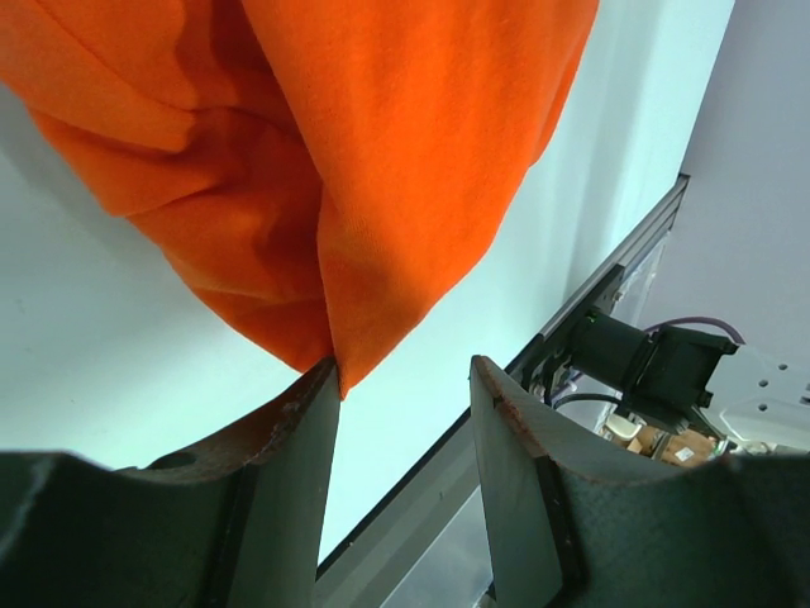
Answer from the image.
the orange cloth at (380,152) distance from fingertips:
2.6 inches
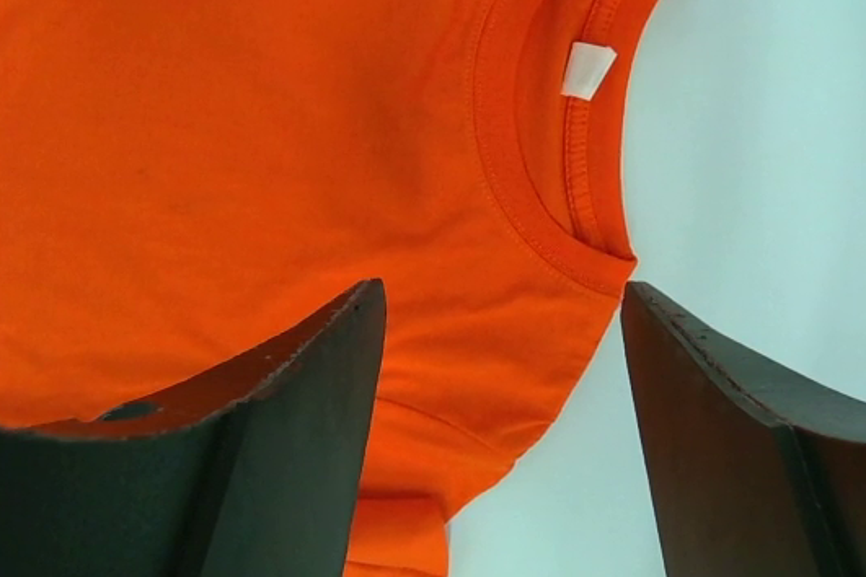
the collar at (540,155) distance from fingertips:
6.5 inches
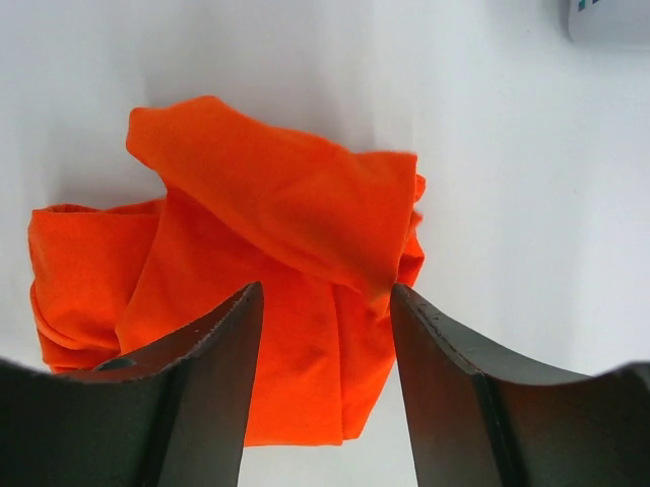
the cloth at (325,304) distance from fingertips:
2.2 inches
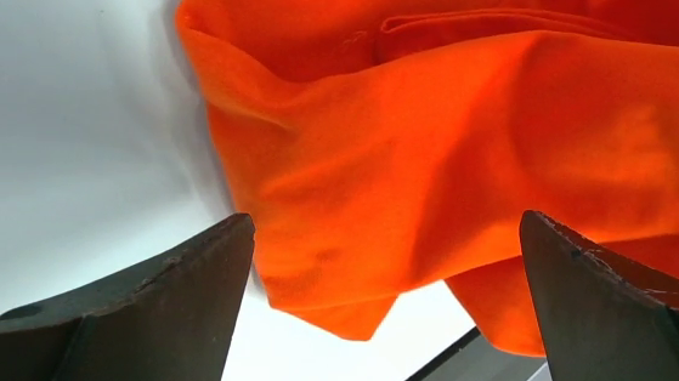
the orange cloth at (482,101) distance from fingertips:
2.2 inches
